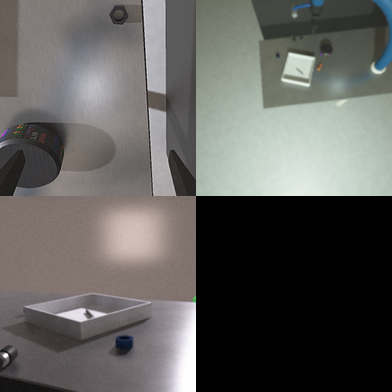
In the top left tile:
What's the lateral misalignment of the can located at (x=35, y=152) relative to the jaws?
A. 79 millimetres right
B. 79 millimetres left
B
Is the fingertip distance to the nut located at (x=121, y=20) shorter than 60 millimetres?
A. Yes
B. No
B
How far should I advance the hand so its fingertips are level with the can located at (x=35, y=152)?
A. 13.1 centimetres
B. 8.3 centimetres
B
